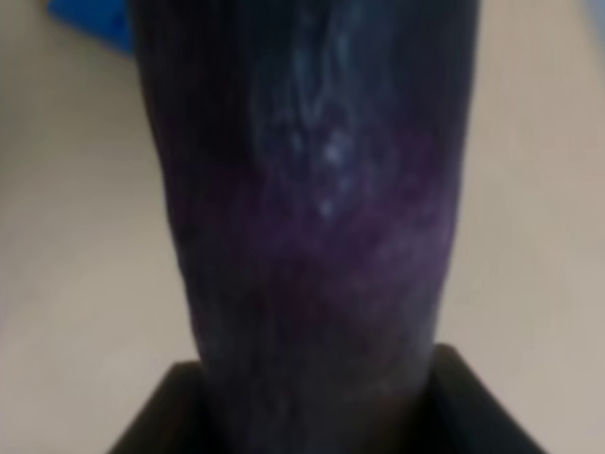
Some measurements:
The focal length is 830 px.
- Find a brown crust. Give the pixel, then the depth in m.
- I don't see a brown crust.
- Give a pixel on an eggplant, and its distance along the optical axis in m.
- column 311, row 176, 0.076 metres
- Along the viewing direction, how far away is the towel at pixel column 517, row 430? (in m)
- No towel in view, so I can't say.
- How far apart are the surface at column 257, row 356 and the surface at column 207, row 168 in real space, point to point? (in m)
- I'd say 0.023 metres.
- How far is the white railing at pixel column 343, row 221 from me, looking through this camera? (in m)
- I can't answer that: there isn't a white railing in the photo.
